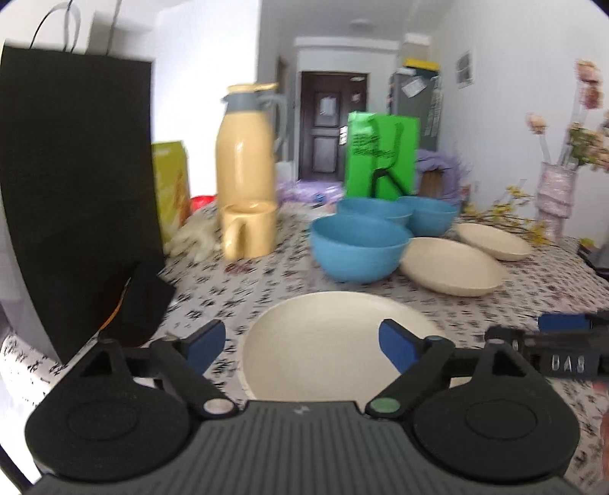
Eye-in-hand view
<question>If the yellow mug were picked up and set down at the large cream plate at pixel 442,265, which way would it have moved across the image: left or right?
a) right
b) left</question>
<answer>a)</answer>
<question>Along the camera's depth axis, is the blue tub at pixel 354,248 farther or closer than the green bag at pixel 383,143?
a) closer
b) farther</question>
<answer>a)</answer>
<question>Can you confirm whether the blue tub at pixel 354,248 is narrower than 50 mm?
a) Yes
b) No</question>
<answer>b)</answer>
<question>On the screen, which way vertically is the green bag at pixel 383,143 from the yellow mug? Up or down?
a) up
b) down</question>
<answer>a)</answer>
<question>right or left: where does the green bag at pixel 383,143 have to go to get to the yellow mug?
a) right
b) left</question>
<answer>b)</answer>
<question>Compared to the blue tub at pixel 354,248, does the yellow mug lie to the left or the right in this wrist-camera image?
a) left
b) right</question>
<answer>a)</answer>
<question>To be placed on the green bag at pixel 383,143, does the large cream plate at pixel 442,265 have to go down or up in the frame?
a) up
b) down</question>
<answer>a)</answer>
